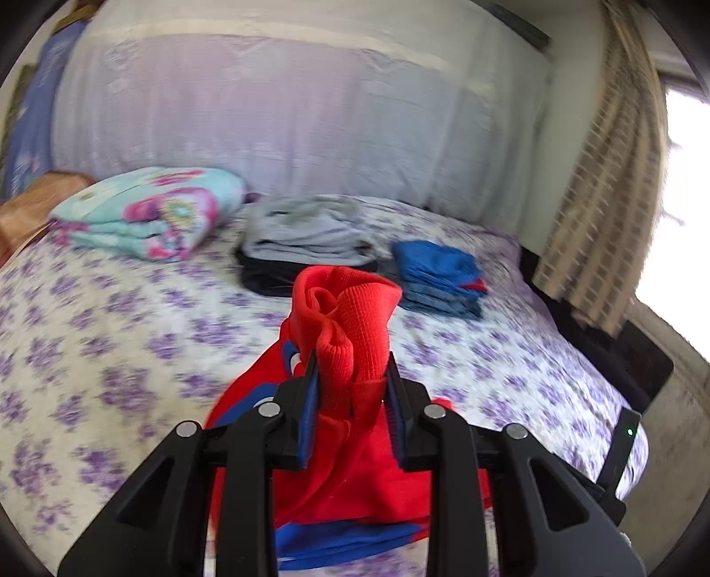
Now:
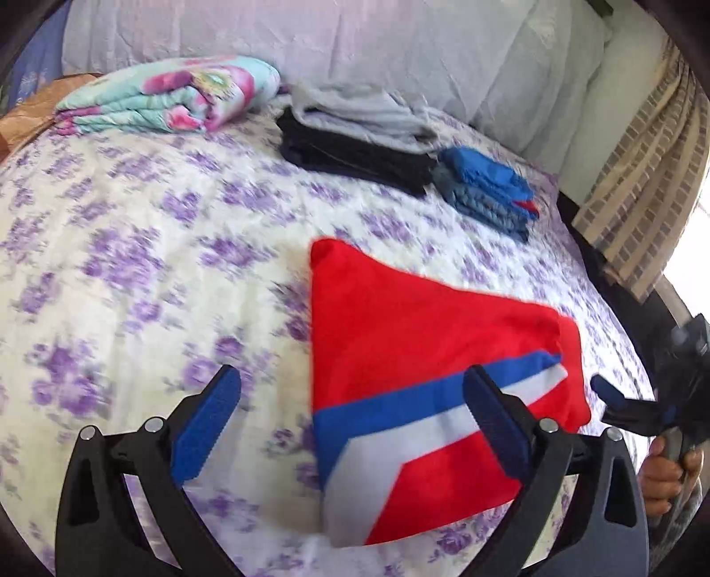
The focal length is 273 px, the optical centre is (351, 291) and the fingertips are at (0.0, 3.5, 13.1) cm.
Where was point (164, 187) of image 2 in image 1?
[149, 328]
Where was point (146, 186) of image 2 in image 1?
[136, 326]
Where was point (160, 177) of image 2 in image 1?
[145, 317]
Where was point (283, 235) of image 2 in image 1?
[238, 369]
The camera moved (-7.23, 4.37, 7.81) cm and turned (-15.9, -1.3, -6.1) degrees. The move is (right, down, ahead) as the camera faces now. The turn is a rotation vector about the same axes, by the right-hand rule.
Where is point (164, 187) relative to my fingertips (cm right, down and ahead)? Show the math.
In image 1: (149, 328)
Lens distortion: too large to triangulate
Estimated depth ~ 20.8 cm
Right of the camera ~ -18.4 cm
Down from the camera ~ -10.3 cm
From the fingertips = (right, down, depth) - fingertips = (-18.4, -10.3, 20.8) - (0.0, 3.5, 13.1) = (-18.4, -13.8, 7.7) cm
Between the fingers? no
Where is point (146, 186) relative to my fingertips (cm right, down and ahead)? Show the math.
In image 1: (136, 326)
Lens distortion: too large to triangulate
Estimated depth ~ 19.7 cm
Right of the camera ~ -20.1 cm
Down from the camera ~ -10.4 cm
From the fingertips = (right, down, depth) - fingertips = (-20.1, -10.4, 19.7) - (0.0, 3.5, 13.1) = (-20.1, -13.9, 6.6) cm
Between the fingers? no
